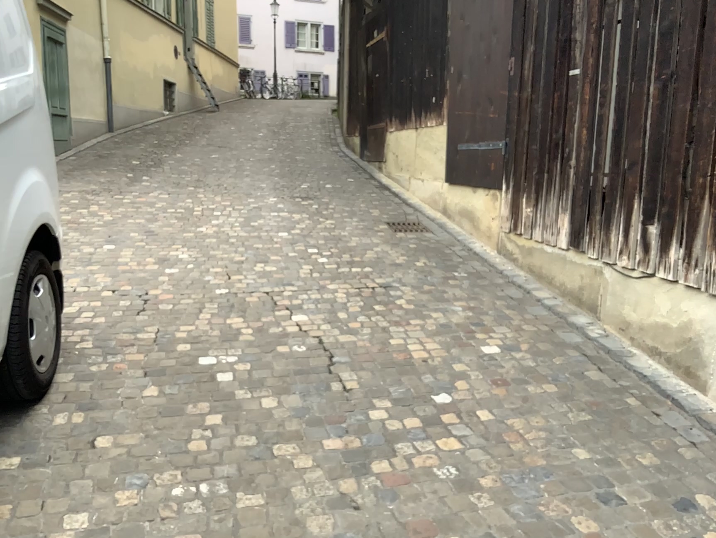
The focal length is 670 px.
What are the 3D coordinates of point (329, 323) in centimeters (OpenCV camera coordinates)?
(-17, 34, 408)

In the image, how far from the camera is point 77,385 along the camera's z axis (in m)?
3.12

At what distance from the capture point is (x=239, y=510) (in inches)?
90.7

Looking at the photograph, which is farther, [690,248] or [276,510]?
[690,248]

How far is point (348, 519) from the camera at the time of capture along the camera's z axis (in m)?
2.28

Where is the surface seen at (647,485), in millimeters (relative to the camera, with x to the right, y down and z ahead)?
(1095, 820, 2548)

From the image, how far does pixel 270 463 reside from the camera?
8.52 feet

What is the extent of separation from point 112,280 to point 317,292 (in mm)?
1451

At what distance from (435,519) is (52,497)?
52.8 inches

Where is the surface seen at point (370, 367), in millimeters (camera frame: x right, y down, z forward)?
(64, 517, 3503)

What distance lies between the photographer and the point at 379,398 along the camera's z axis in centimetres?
317

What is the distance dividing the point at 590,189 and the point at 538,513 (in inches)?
95.5

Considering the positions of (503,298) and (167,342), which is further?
(503,298)

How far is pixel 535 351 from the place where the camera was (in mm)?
3777

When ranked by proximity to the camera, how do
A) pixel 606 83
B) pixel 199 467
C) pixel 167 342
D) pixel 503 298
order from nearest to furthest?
pixel 199 467 < pixel 167 342 < pixel 606 83 < pixel 503 298

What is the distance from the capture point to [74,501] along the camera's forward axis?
7.51 feet

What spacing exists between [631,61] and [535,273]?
5.72 feet

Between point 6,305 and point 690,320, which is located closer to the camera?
point 6,305

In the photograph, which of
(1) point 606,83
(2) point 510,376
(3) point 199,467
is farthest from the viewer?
(1) point 606,83

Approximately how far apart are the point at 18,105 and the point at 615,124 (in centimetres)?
312

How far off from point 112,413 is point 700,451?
2.51m

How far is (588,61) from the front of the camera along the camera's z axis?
4.24m

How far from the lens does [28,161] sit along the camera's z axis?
8.87 ft
